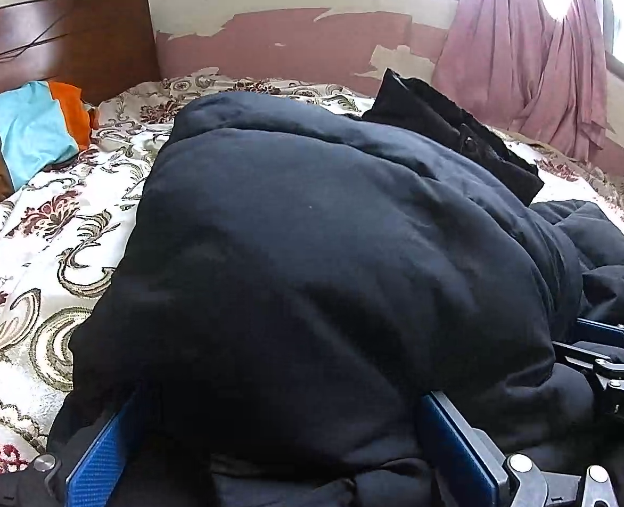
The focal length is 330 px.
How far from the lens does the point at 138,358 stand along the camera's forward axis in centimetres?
8.0

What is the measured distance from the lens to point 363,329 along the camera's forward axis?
0.292 feet

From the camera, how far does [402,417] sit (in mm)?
89

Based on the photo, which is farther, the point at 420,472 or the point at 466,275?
the point at 466,275

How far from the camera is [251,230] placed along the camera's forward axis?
0.090m

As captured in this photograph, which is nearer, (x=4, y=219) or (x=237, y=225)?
(x=237, y=225)

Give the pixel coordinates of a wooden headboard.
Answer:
(20,58)

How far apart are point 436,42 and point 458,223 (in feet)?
3.677

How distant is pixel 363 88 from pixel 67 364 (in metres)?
1.180

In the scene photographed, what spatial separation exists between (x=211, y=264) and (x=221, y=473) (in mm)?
60

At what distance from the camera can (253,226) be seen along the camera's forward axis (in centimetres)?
9.1

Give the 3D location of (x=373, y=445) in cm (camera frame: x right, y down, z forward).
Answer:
(1.9, 5.4, 8.1)

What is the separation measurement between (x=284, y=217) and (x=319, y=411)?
0.181 ft

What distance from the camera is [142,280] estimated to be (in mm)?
90

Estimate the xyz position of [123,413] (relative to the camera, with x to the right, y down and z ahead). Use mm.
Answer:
(-52, 43, 73)

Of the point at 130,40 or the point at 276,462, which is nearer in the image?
the point at 276,462

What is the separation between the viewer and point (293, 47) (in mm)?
1024

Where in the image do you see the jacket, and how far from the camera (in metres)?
[313, 260], 0.089 metres

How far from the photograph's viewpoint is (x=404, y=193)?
4.51 inches
